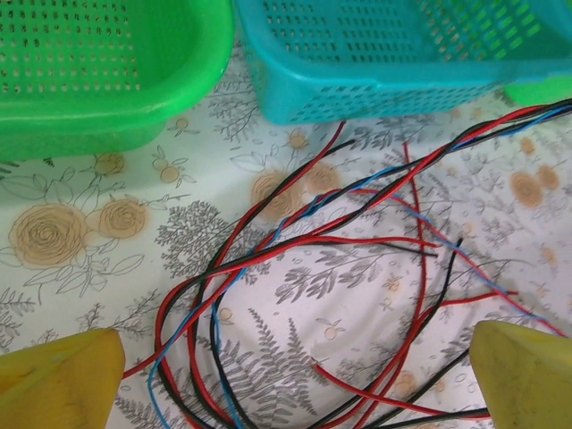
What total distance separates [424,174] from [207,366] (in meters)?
0.236

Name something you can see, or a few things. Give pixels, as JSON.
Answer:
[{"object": "cables", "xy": [284, 248]}]

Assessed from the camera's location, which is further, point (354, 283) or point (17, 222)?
point (354, 283)

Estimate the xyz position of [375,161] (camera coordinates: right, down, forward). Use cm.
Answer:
(7.5, -4.6, 30.0)

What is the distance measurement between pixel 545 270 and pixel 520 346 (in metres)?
0.308

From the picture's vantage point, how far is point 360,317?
250 mm

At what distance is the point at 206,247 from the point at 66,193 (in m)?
0.093

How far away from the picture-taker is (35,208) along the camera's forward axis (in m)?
0.209

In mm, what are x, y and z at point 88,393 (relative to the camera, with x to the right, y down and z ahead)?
(-47, 42, 81)

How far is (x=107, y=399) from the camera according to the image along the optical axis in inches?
3.49

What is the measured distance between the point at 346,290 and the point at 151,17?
0.252 meters

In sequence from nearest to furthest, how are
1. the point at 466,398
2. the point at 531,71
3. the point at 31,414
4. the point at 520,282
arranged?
the point at 31,414, the point at 531,71, the point at 466,398, the point at 520,282

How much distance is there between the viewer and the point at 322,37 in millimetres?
322

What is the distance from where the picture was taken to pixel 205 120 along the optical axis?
26.3 centimetres

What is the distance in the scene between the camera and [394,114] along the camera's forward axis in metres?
0.310

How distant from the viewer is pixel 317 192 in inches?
10.72

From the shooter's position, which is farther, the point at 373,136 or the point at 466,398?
the point at 373,136

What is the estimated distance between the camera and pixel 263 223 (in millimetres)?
250
